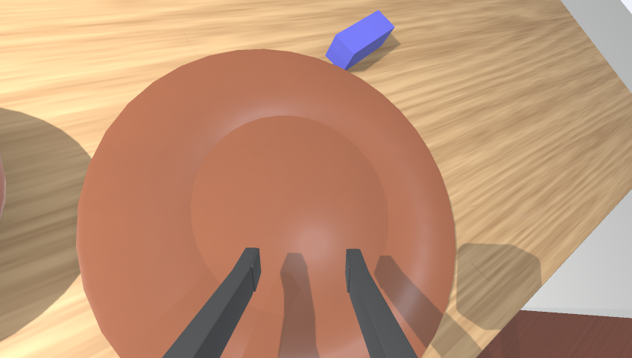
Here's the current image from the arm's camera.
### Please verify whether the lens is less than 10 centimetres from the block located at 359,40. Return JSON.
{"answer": false}

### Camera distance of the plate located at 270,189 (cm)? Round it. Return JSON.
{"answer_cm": 21}

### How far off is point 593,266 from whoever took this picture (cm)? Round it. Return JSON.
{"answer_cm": 137}

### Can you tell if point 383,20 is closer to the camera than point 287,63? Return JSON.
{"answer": false}

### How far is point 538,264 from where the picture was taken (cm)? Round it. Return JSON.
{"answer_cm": 28}

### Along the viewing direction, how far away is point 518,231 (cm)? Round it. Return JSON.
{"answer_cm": 29}

